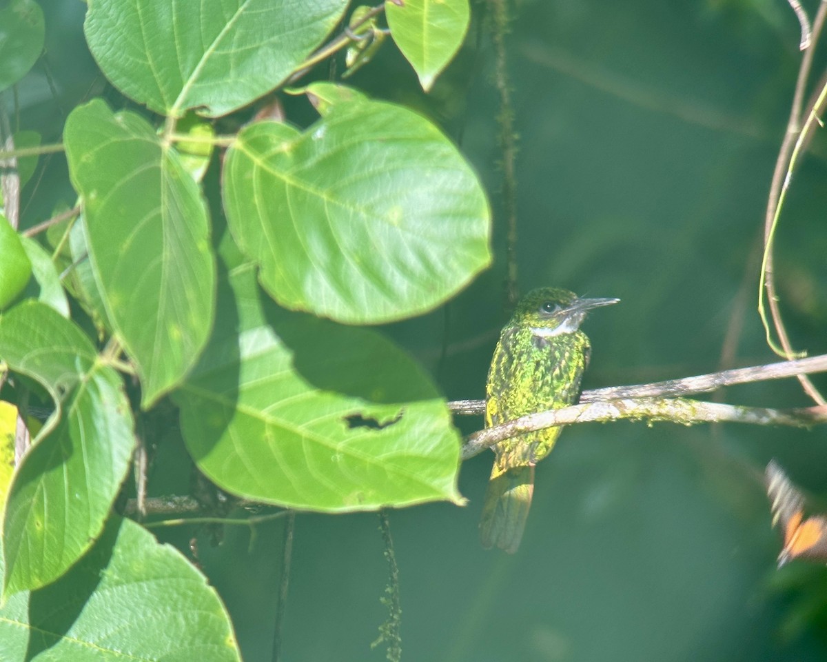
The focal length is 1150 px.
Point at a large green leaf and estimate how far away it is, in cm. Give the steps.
Position in the image: (143, 241)
Opposite edges: (103, 103), (180, 378)
Apparent size = sqrt((180 - 103)^2 + (378 - 103)^2) = 286 px
Real size: about 17.0 cm
Distance from the camera = focal length * real size / apparent size = 1150 * 17.0 / 286 = 68.4 cm
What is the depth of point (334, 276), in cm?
69.4
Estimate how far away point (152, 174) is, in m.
0.70
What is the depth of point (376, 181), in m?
0.70
